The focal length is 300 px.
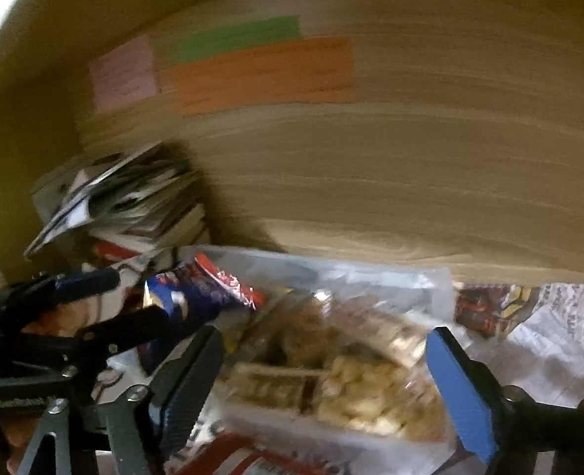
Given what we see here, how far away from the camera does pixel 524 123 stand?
0.645 ft

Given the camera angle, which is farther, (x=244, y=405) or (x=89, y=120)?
(x=89, y=120)

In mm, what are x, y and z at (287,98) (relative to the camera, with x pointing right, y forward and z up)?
(-7, 278, 136)

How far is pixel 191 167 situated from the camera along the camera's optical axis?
372 millimetres

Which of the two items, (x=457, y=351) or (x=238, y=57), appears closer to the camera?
(x=457, y=351)

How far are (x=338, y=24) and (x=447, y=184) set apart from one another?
18.1 cm

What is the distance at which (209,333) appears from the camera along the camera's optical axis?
4.19 inches

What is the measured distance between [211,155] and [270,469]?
1.065 ft

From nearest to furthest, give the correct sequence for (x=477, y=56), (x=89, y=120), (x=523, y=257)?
1. (x=477, y=56)
2. (x=523, y=257)
3. (x=89, y=120)

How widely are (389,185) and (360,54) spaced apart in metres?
0.131

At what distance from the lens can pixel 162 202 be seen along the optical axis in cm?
31.4

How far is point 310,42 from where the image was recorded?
23.7 cm

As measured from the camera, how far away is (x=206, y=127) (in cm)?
33.1

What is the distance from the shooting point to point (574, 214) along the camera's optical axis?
0.208 meters

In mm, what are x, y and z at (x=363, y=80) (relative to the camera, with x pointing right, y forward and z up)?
(60, 241, 141)

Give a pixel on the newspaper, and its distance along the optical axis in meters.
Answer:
[549,371], 0.191 meters

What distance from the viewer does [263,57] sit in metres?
0.260

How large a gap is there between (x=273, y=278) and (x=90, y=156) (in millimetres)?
410
